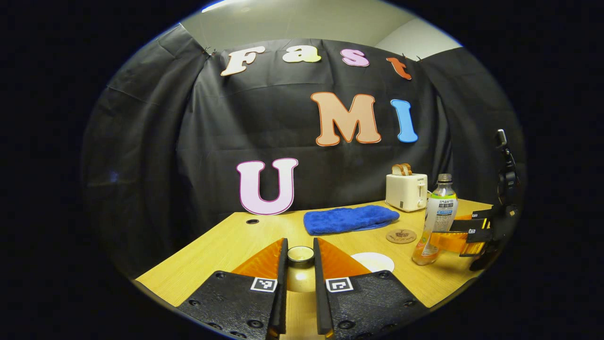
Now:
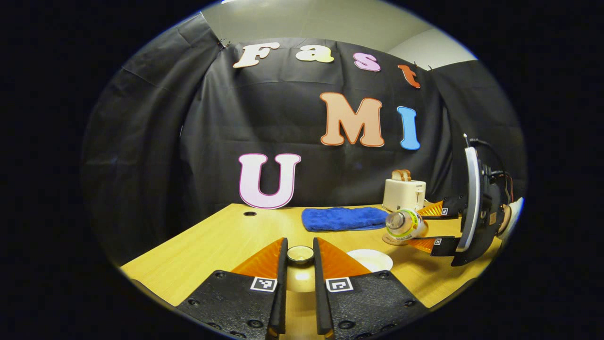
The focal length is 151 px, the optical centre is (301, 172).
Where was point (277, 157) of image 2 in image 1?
[275, 163]
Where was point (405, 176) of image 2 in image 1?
[405, 170]
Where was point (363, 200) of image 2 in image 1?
[365, 199]
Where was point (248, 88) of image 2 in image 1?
[239, 95]
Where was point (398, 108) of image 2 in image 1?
[391, 102]
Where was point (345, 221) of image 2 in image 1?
[347, 222]
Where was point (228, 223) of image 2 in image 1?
[232, 232]
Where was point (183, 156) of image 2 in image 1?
[181, 169]
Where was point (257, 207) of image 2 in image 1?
[259, 214]
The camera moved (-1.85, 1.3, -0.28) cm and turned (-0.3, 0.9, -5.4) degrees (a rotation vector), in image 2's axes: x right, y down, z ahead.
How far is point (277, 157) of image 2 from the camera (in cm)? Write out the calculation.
Same point in image 1: (275, 163)
Lens distortion: small
With the camera's turn undone = (275, 163) rotated by (0.3, -0.9, 5.4) degrees = (274, 160)
Parallax in x = 274 - 277 = -3 px, too small to triangulate
Depth: about 69.5 cm
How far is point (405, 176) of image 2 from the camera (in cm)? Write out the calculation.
Same point in image 1: (405, 170)
Lens distortion: too large to triangulate
Depth: about 54.0 cm
